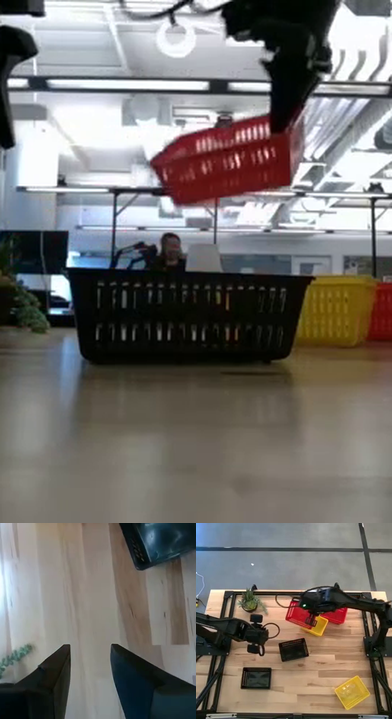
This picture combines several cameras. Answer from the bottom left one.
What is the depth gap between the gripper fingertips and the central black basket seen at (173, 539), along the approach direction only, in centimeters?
about 15.7cm
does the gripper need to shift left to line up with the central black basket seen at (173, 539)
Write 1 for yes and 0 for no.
0
